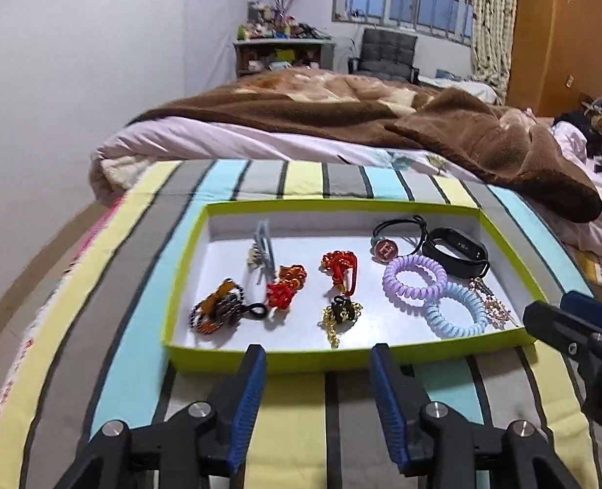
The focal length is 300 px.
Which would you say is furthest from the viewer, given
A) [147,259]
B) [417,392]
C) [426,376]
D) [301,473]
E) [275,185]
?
[275,185]

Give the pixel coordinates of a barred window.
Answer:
(404, 0)

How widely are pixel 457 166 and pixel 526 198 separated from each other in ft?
0.530

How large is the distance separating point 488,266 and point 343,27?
2662 millimetres

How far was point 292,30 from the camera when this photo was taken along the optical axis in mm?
2071

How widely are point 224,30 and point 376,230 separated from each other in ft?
7.574

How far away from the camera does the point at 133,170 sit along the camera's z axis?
0.562 meters

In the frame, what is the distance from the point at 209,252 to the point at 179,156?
402 millimetres

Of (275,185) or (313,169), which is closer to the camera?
(275,185)

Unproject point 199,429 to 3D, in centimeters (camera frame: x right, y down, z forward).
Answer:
(-2.8, 4.8, 6.6)

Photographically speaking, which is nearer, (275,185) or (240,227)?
(240,227)

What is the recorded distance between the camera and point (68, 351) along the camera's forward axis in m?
0.168

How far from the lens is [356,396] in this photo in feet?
0.530

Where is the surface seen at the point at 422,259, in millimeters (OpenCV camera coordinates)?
(103, 12, 241)

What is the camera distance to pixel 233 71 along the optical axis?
6.938ft

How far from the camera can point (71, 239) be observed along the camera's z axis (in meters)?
1.063

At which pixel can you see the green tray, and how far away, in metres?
[345, 363], 0.164 metres

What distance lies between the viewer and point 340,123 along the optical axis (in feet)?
2.311

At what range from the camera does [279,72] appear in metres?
1.272
